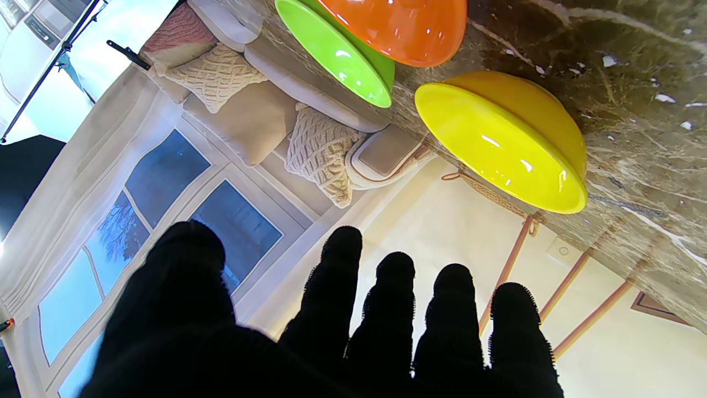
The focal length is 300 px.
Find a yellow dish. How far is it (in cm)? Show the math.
Pixel: (501, 106)
Edge pixels: (435, 83), (583, 178)
Size in pixels = √((583 − 435)² + (178 − 83)²) = 176 px
True size ≈ 10.7 cm
Depth = focal length × true size ÷ size in pixels = 300 × 10.7 ÷ 176 = 18.2 cm
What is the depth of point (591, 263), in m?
0.482
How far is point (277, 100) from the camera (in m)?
0.760
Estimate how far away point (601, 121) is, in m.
0.196
